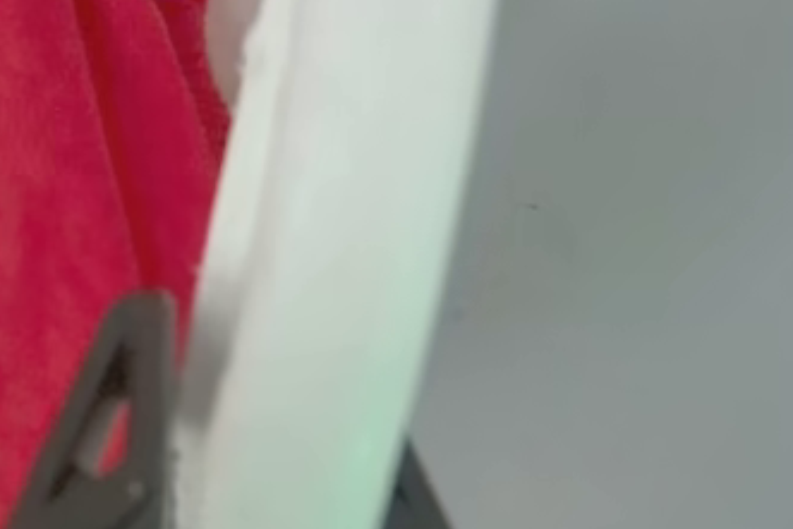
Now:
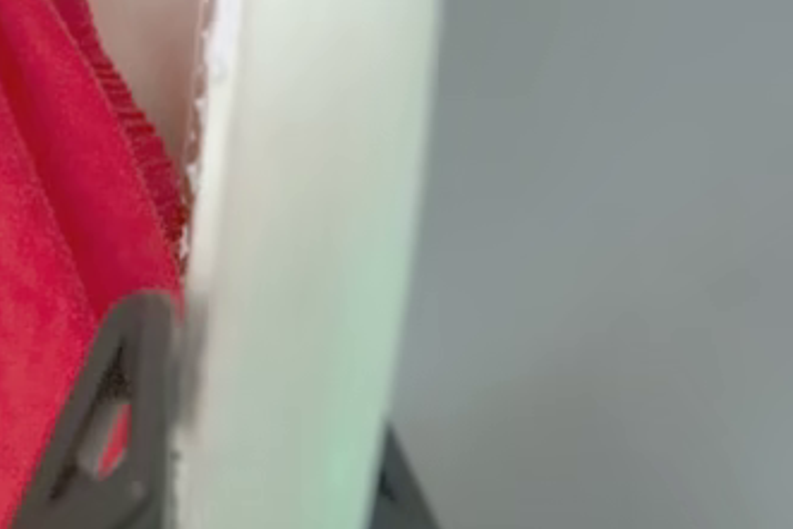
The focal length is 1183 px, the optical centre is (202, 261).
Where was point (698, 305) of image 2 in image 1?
out of view
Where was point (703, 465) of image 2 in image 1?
out of view
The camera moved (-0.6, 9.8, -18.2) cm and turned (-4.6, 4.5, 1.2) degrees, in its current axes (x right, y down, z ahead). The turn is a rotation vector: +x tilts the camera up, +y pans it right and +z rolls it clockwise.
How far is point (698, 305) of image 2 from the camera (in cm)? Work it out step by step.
Match in image 1: out of view, so can't triangulate
Depth: about 41.7 cm
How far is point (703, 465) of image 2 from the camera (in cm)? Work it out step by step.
Match in image 1: out of view, so can't triangulate
Depth: about 42.7 cm
